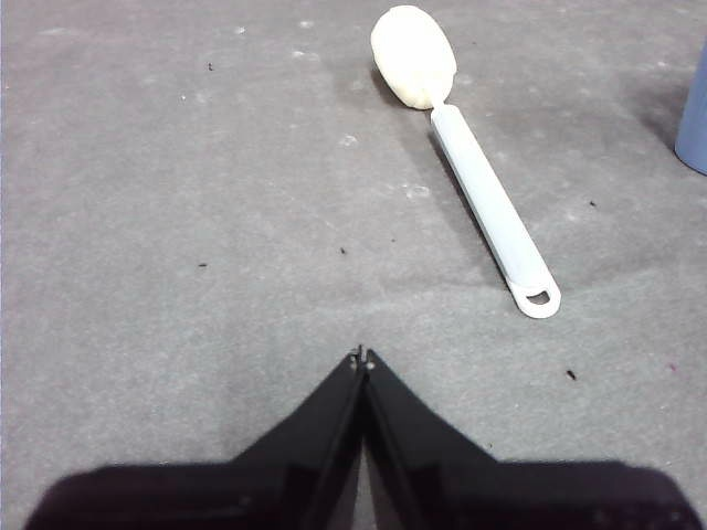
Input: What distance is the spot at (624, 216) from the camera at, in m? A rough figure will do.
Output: The camera is 0.28 metres from the spot at (624, 216).
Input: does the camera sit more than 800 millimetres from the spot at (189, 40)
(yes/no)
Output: no
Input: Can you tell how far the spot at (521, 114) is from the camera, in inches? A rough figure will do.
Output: Depth: 14 inches.
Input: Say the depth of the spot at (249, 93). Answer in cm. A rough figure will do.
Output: It's roughly 40 centimetres from the lens.
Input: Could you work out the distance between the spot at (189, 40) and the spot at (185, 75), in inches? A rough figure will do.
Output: My estimate is 3 inches.
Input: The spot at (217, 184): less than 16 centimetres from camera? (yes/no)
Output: no
